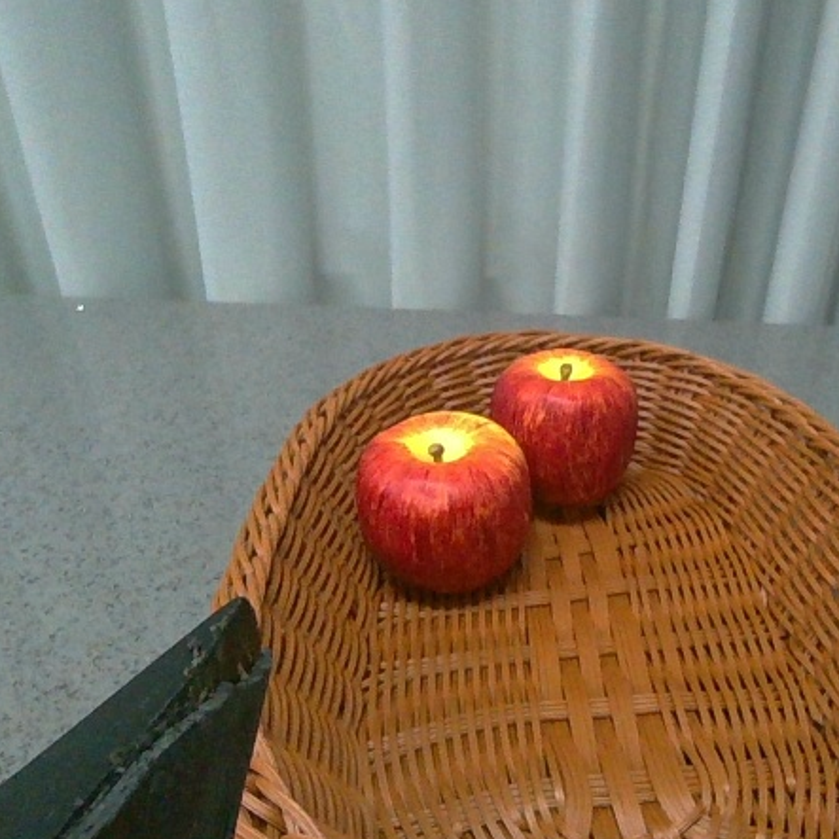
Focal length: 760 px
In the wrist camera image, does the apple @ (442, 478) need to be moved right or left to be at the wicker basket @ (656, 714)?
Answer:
Right.
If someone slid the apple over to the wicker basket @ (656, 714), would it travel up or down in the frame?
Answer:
Down.
